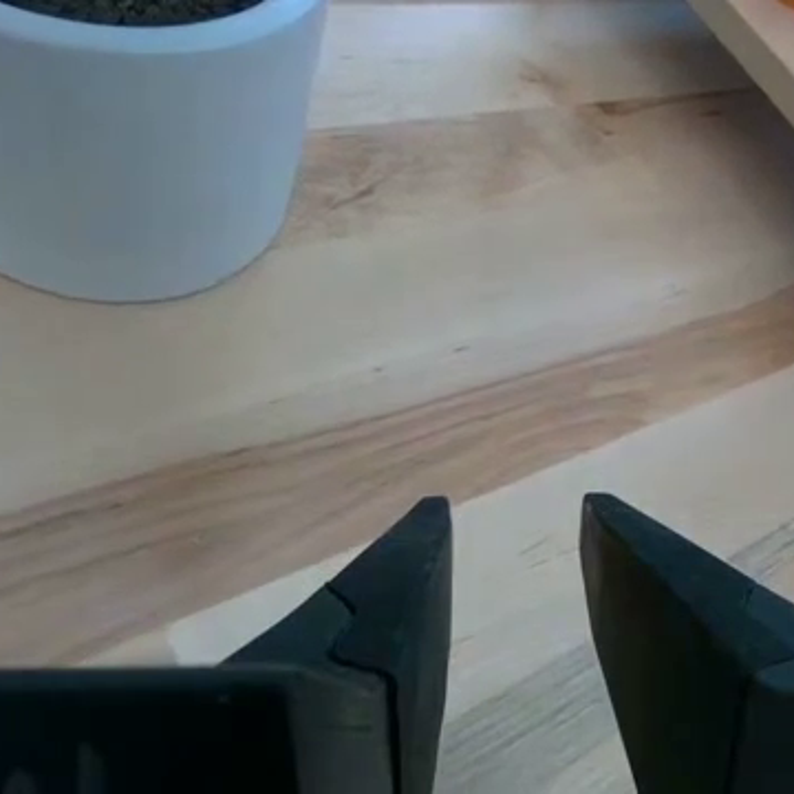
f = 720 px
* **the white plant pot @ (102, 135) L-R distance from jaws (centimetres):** left: 7
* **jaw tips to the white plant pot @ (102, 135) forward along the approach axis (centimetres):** 4
